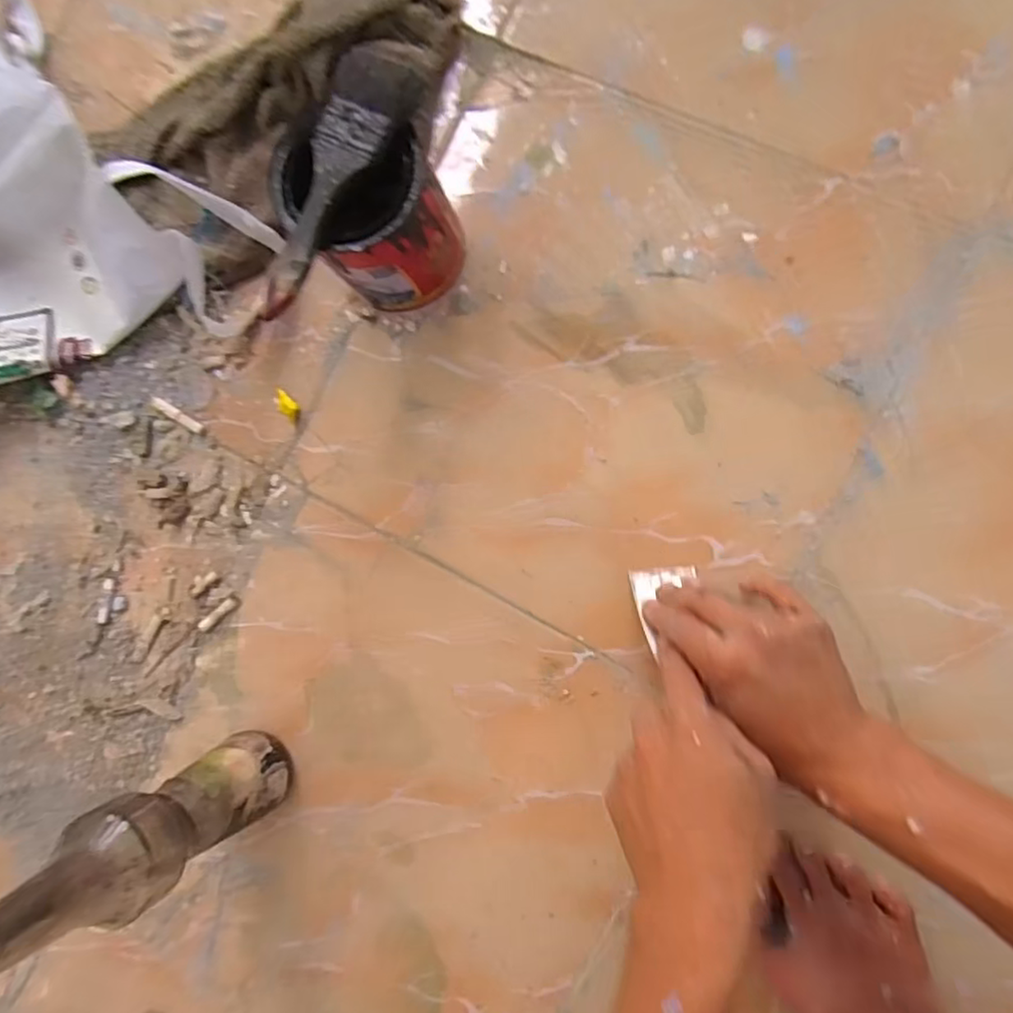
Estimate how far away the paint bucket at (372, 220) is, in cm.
48.0
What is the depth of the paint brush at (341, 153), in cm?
41.6
